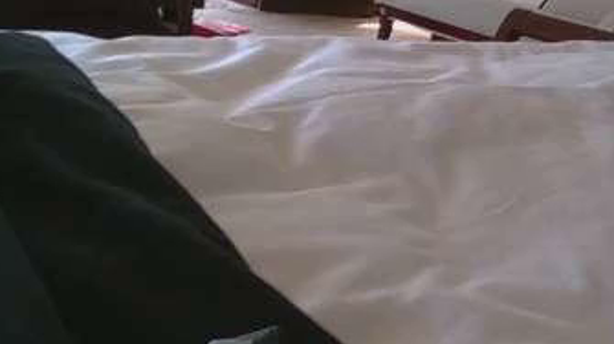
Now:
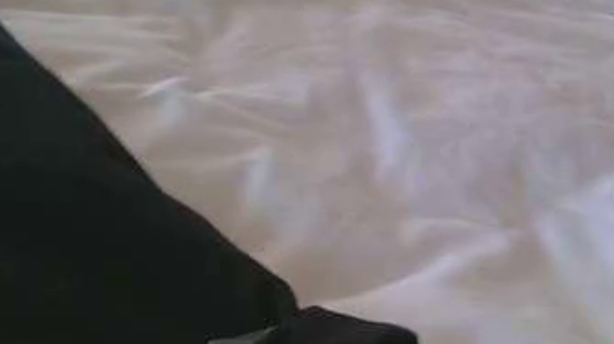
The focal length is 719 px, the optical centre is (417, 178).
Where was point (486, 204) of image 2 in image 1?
out of view
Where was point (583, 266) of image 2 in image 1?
out of view
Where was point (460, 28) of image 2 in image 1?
out of view
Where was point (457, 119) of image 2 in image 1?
out of view
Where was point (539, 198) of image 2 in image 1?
out of view
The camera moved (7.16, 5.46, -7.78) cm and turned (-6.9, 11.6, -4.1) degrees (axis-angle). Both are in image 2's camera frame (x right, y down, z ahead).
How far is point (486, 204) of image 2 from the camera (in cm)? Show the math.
In image 1: out of view, so can't triangulate
Depth by eye: about 39.2 cm
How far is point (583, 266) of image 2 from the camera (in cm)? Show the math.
In image 1: out of view, so can't triangulate
Depth by eye: about 35.4 cm
